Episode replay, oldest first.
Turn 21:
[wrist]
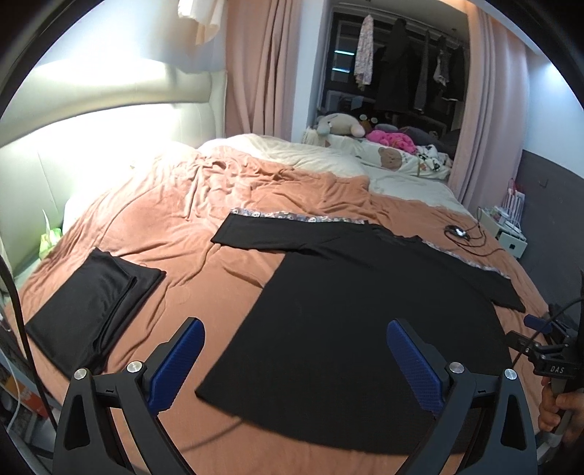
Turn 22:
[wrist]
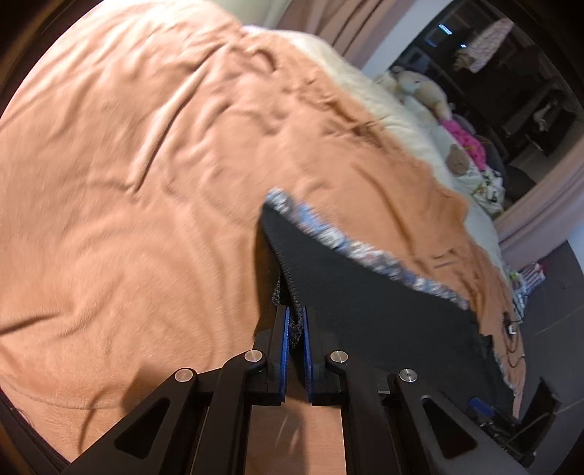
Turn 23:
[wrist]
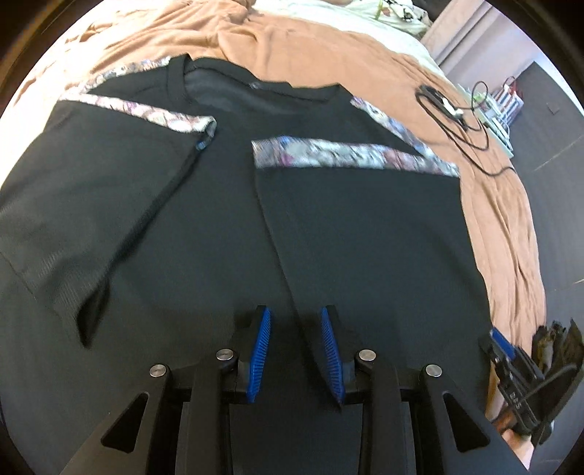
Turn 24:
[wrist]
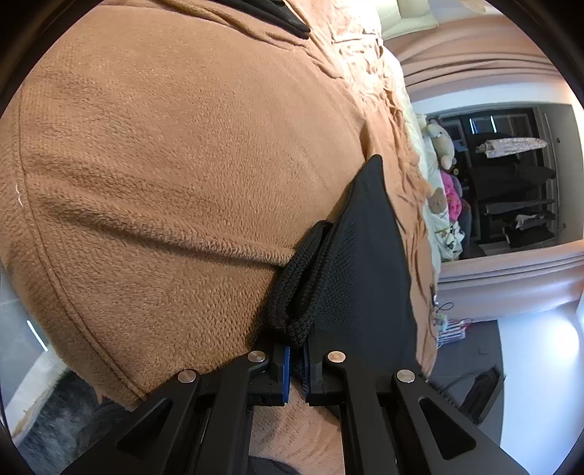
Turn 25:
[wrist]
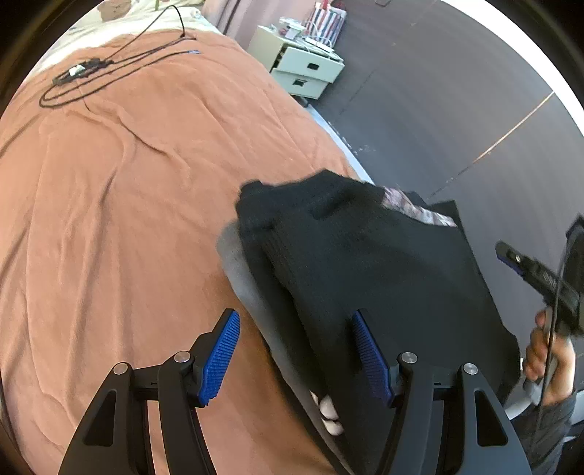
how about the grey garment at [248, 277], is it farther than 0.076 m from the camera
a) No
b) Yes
b
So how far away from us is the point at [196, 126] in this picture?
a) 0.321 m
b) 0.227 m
b
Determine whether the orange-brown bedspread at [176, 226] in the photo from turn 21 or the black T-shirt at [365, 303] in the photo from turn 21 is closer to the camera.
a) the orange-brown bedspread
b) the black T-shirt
b
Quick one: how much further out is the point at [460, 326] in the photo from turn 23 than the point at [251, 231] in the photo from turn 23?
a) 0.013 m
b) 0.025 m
b
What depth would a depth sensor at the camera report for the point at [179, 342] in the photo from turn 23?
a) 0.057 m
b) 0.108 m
b
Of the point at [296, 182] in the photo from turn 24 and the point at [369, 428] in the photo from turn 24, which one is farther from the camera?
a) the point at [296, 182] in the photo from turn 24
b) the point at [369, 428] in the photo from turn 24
a
